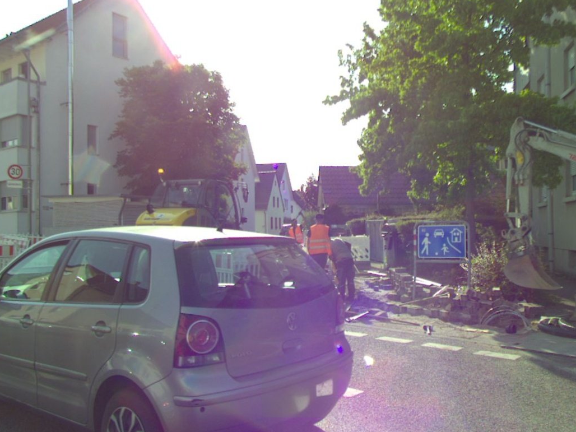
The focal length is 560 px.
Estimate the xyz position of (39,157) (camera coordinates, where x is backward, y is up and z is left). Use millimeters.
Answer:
(-24689, 2504, 10948)

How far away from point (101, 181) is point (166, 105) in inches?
202

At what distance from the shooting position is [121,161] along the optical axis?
25.2m

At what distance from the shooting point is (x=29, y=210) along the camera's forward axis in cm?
2251

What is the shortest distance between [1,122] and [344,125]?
1781 cm

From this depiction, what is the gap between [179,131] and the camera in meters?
24.4

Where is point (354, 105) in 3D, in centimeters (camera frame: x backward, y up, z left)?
(-1671, 321, -200)

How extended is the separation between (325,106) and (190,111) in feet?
33.4

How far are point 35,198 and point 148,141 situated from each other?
18.4ft

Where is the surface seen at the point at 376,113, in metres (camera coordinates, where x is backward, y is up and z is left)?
(-13.99, 2.50, -2.23)

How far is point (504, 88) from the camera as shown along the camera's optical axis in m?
12.5

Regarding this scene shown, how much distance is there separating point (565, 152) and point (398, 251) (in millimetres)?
8507

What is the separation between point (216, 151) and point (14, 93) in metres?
9.28

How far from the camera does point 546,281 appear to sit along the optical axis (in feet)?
26.5

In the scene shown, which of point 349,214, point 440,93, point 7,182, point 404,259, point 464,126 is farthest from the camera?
point 349,214

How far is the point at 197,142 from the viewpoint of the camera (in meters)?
25.1

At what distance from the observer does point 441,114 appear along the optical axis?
43.5 feet

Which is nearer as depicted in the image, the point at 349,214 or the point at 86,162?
the point at 86,162

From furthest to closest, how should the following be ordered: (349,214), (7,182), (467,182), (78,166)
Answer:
(349,214), (78,166), (7,182), (467,182)

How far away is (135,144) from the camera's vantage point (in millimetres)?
25110

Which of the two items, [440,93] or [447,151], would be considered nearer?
[440,93]

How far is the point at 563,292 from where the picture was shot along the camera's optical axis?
809 centimetres

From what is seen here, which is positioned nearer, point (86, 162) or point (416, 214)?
point (86, 162)
